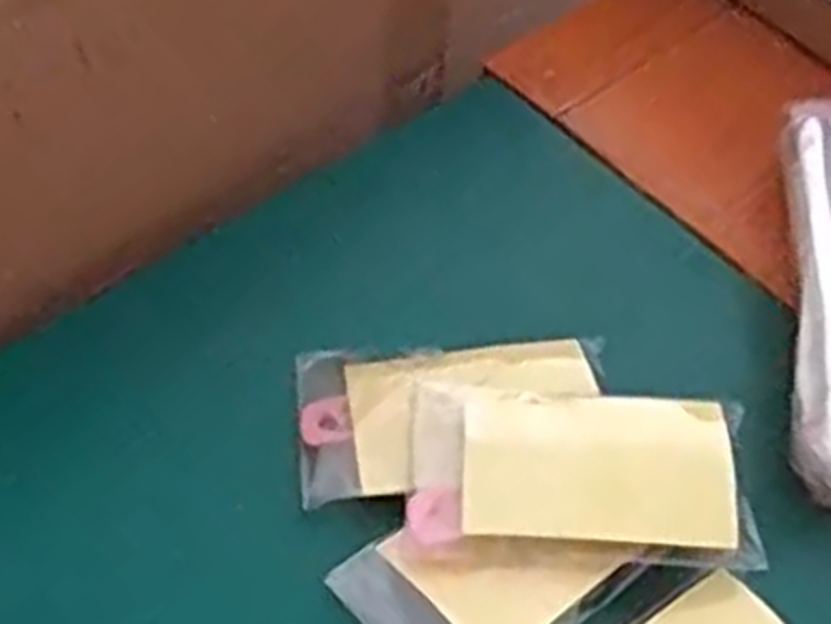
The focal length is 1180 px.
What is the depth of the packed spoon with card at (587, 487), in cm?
41.7
